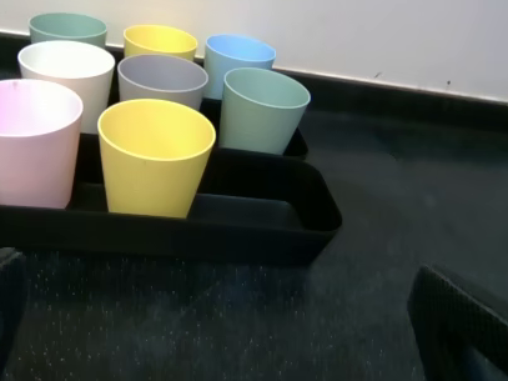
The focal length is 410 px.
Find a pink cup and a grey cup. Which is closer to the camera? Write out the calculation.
Pink cup: at (19, 114), depth ≈ 28.8 cm
Grey cup: at (162, 76), depth ≈ 37.5 cm
Depths: 28.8 < 37.5
Closer to the camera: pink cup
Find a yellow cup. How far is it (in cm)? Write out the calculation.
Pixel: (157, 133)
Opposite edges: (150, 214), (159, 100)
Size in the image = √((159 − 150)² + (214 − 100)²) = 114 px
Real size ≈ 8.1 cm
Distance = focal length × real size / size in the image = 410 × 8.1 / 114 = 29.1 cm
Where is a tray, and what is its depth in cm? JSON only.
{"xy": [276, 205], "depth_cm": 36.0}
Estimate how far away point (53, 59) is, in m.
0.353
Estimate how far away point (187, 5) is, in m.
0.452
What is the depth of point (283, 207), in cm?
35.8
